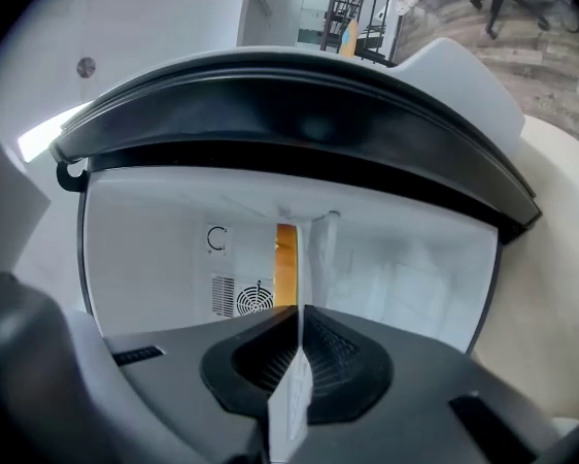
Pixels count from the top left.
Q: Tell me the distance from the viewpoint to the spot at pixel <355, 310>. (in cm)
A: The z-distance from the camera to the spot at pixel <355, 310> is 29.1 cm.
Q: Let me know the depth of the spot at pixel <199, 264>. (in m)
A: From the viewpoint of this photo, the spot at pixel <199, 264> is 0.290 m away.
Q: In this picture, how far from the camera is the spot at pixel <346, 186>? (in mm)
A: The spot at pixel <346, 186> lies at roughly 82 mm from the camera.
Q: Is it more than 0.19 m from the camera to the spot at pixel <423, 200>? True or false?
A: false
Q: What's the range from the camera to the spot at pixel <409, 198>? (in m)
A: The spot at pixel <409, 198> is at a depth of 0.081 m.
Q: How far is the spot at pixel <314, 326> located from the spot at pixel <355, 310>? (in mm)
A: The actual distance between the spot at pixel <314, 326> and the spot at pixel <355, 310> is close to 262 mm.
